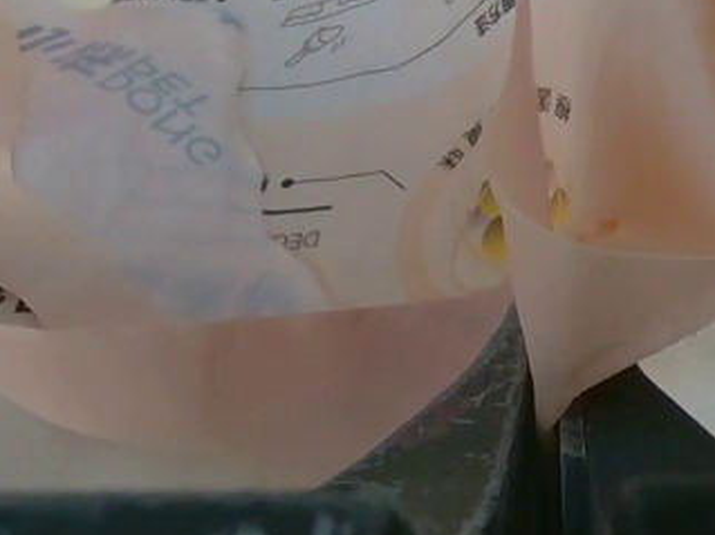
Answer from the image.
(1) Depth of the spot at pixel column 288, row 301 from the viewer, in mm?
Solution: 190
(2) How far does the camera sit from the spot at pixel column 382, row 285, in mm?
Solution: 186
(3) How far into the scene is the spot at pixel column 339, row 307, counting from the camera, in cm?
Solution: 18.3
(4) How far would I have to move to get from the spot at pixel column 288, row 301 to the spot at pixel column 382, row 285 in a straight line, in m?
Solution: 0.018
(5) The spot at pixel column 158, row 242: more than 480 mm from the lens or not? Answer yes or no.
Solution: No.
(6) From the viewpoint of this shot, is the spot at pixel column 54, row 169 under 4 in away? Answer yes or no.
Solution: No.
